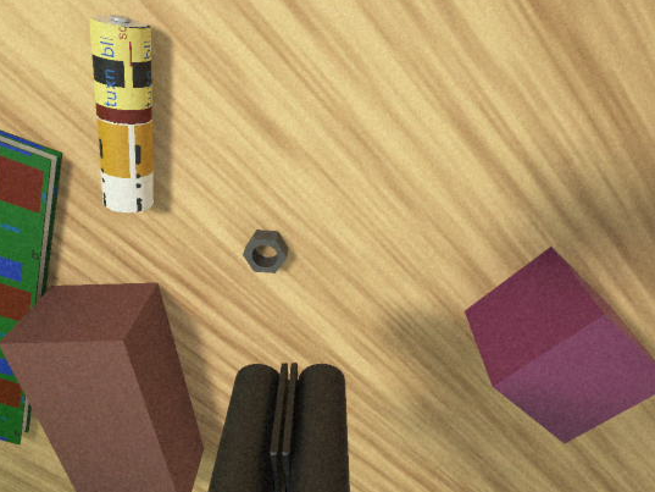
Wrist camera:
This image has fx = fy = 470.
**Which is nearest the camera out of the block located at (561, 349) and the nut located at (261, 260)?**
Should be the block.

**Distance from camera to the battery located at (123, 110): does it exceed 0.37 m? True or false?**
False

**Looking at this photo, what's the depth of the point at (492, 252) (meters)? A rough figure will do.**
Somewhere near 0.20 m.

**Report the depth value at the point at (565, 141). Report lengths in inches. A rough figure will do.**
7 in, roughly.

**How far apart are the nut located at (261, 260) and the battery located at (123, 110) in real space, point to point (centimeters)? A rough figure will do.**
About 8 cm apart.

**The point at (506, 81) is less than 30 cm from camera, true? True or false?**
True

